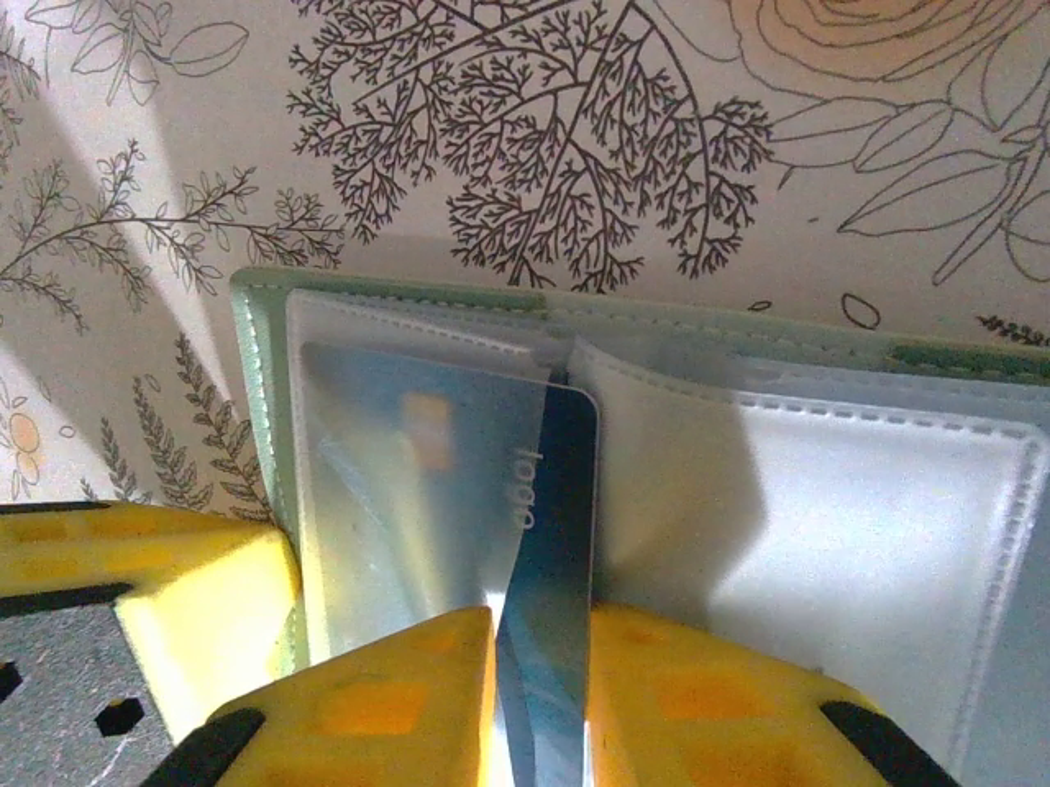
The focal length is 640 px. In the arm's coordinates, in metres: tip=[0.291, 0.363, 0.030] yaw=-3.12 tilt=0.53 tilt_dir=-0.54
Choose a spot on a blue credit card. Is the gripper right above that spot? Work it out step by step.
Blue credit card: pixel (555, 476)
Where the gripper would land: (556, 616)
Gap right in the image: about 0.001 m
Gap up in the image: about 0.023 m
Image right, in the arm's axes = (cos(yaw), sin(yaw)) = (cos(-3.12), sin(-3.12)) = (-1.000, -0.022)
Image up, in the arm's axes = (-sin(yaw), cos(yaw)) = (0.022, -1.000)
Move = gap right * image right + gap up * image up = 0.001 * (-1.000, -0.022) + 0.023 * (0.022, -1.000) = (0.000, -0.023) m
Goal = tip + move = (0.291, 0.363) + (0.000, -0.023) = (0.291, 0.340) m
Length of the move = sqrt(0.000^2 + (-0.023)^2) = 0.023 m
Lined up (within 0.02 m)? 0.023 >= 0.02, so no
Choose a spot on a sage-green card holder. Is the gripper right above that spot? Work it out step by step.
Sage-green card holder: pixel (260, 369)
Where the gripper would land: (556, 616)
Gap right in the image: about -0.064 m
Gap up in the image: about 0.035 m
Image right, in the arm's axes = (cos(yaw), sin(yaw)) = (cos(-3.12), sin(-3.12)) = (-1.000, -0.022)
Image up, in the arm's axes = (-sin(yaw), cos(yaw)) = (0.022, -1.000)
Move = gap right * image right + gap up * image up = -0.064 * (-1.000, -0.022) + 0.035 * (0.022, -1.000) = (0.065, -0.034) m
Goal = tip + move = (0.291, 0.363) + (0.065, -0.034) = (0.356, 0.329) m
Length of the move = sqrt(0.065^2 + (-0.034)^2) = 0.073 m
Lined up (within 0.02 m)? 0.073 >= 0.02, so no
